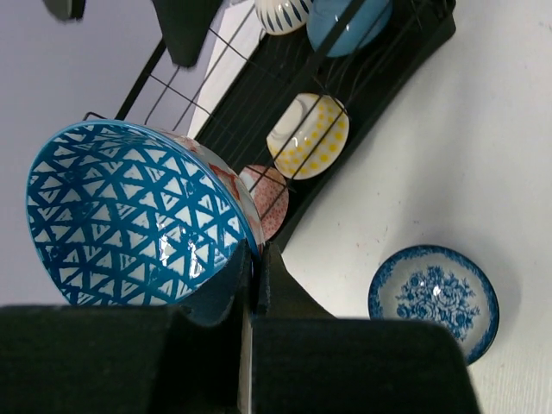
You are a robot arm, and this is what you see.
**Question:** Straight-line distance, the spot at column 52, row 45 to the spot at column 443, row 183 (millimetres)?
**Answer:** 634 mm.

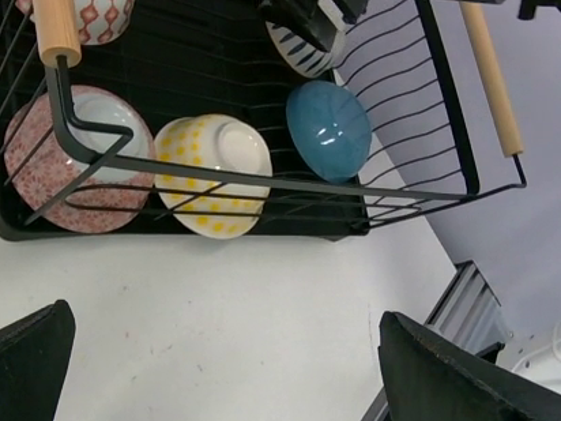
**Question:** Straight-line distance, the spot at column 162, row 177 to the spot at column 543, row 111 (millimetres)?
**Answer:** 519 mm.

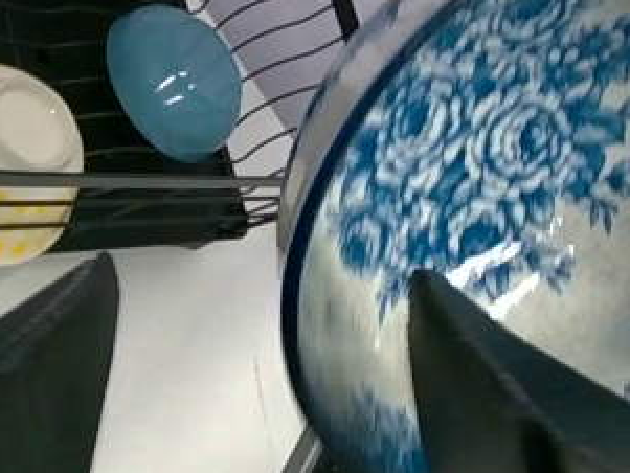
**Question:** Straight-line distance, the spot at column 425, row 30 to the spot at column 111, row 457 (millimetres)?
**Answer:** 468 mm.

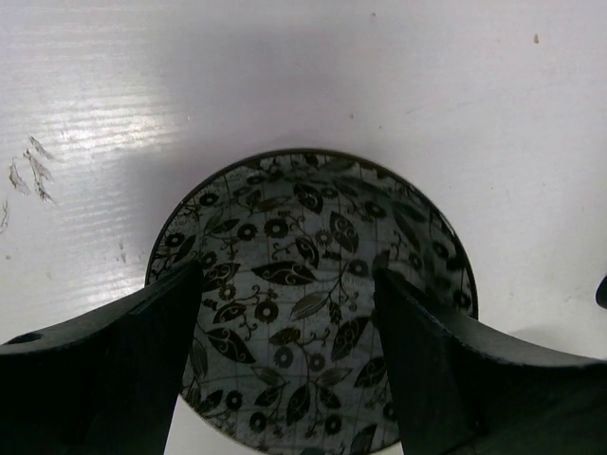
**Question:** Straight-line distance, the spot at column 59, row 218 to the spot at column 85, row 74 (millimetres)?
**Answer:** 59 mm.

